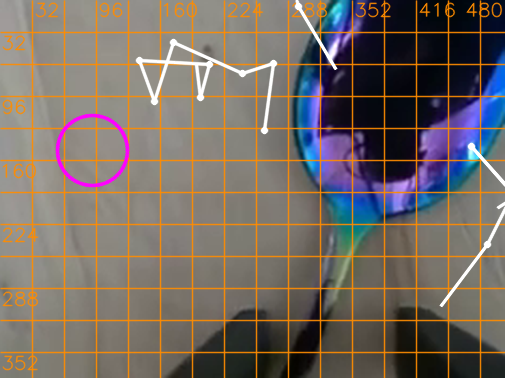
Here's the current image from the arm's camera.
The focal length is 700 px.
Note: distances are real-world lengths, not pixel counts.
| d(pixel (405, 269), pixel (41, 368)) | 6 centimeters |
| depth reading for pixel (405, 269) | 11 centimeters |
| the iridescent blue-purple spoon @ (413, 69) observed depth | 10 centimeters |
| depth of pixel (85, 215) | 11 centimeters |
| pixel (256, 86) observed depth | 11 centimeters |
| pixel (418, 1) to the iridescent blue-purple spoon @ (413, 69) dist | 1 centimeter |
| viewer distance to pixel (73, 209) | 11 centimeters |
